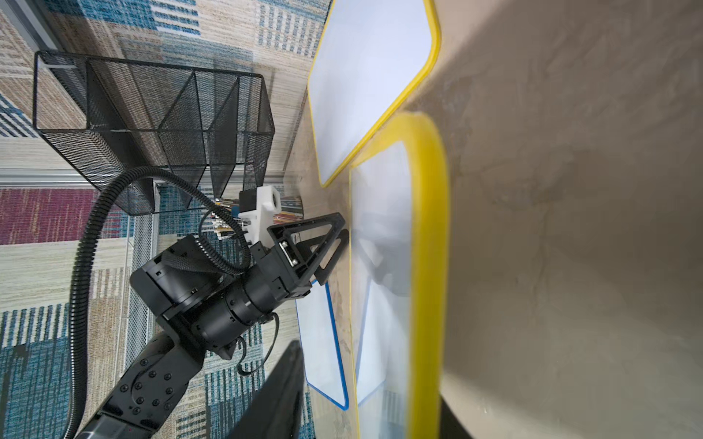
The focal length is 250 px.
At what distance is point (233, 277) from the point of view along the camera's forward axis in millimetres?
299

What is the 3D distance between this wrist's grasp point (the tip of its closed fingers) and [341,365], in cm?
37.9

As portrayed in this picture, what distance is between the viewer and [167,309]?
0.866 ft

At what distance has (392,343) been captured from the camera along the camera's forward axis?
0.905 feet

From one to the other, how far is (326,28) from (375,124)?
8.79 inches

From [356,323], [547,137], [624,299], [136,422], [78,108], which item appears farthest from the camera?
[78,108]

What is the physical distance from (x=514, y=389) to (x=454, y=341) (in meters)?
0.047

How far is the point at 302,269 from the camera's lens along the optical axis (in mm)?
261

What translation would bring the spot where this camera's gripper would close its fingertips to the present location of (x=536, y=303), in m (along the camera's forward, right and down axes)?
(0.047, 0.108, -0.004)

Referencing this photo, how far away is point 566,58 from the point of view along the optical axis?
4.82 inches

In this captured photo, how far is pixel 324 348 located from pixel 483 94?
0.491 metres

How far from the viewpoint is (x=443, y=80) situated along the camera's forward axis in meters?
0.192

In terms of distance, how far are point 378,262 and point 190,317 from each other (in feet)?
0.729

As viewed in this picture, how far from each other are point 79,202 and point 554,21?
3.195 feet

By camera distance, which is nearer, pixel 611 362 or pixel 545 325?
pixel 611 362

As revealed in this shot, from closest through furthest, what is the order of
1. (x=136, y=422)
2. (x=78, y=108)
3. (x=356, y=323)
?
1. (x=136, y=422)
2. (x=356, y=323)
3. (x=78, y=108)

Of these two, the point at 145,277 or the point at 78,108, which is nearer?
the point at 145,277

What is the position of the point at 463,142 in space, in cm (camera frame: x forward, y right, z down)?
(17.9, 8.4, -5.1)

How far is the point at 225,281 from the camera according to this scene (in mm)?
295

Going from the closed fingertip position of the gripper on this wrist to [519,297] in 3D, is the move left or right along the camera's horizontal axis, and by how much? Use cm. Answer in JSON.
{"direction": "right", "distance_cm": 10.4}

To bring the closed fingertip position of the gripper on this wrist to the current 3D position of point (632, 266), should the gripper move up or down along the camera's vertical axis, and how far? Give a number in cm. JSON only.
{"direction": "up", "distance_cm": 3.1}

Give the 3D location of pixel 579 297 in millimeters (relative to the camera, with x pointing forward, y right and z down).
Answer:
(124, 116, 37)

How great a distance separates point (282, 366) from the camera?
0.079 metres

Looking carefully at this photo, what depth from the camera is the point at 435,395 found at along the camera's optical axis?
0.218ft

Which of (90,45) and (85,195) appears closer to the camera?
(90,45)

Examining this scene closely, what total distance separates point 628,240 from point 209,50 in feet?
1.905

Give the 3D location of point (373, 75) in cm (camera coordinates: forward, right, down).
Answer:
(27.8, 2.9, -14.9)
